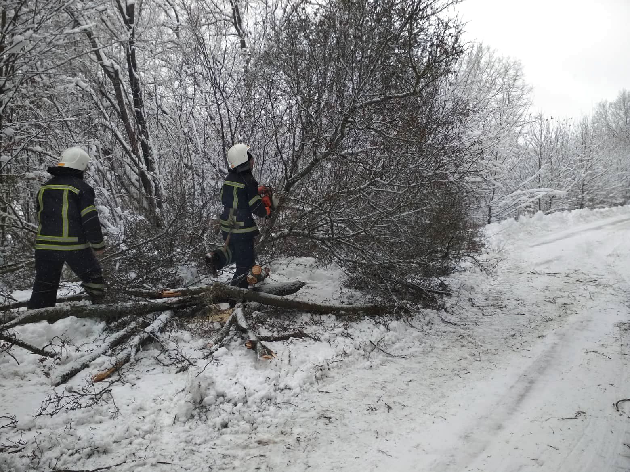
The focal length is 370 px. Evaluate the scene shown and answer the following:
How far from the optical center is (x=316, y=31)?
598 cm

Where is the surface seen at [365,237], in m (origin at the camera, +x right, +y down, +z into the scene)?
(0.74, 0.01, 5.49)

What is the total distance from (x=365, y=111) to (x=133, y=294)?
13.9 ft

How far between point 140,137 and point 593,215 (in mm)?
17331

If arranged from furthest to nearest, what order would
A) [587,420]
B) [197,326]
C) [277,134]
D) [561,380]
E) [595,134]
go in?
[595,134]
[277,134]
[197,326]
[561,380]
[587,420]

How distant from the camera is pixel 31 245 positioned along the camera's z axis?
496 centimetres

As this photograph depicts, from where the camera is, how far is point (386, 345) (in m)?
4.13

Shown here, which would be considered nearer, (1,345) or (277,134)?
(1,345)

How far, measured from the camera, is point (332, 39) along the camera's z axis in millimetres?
5992

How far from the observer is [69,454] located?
2422 mm

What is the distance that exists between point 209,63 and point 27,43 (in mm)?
2735

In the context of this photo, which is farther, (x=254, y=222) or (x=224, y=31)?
(x=224, y=31)

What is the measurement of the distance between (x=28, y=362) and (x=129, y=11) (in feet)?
24.1

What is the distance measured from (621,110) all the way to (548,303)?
44.3m

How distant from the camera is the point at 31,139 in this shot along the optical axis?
4695 millimetres

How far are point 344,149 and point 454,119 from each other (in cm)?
397

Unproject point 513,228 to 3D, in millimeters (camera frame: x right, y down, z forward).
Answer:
(6119, -230, 11500)

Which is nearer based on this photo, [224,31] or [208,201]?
[208,201]

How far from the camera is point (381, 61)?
17.6 ft

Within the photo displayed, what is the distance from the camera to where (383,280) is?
517 cm

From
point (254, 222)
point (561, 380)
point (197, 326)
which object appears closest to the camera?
point (561, 380)

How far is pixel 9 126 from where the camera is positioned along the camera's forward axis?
210 inches

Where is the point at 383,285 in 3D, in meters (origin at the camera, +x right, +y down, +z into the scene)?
(0.93, 0.68, 5.07)
